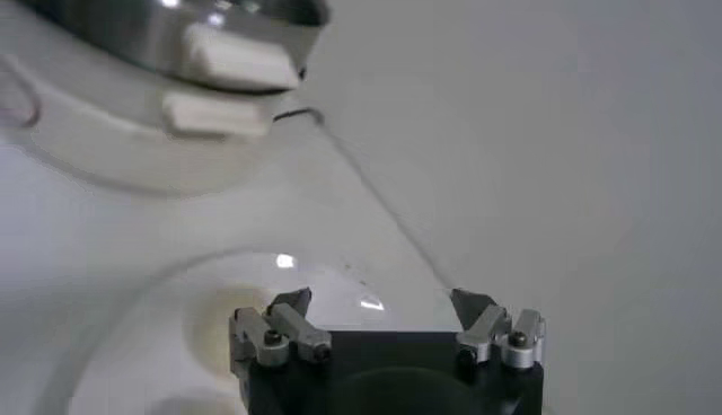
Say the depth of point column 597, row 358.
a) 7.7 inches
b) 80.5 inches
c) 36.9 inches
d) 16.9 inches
d) 16.9 inches
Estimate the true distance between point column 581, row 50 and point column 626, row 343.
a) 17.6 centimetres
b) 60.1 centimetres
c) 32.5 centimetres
c) 32.5 centimetres
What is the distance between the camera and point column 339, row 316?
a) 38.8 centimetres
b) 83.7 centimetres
a) 38.8 centimetres
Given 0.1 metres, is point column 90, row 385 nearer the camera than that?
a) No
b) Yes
a) No
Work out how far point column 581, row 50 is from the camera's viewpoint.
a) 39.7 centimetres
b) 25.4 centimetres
a) 39.7 centimetres
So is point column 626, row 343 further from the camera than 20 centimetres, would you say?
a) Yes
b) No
a) Yes
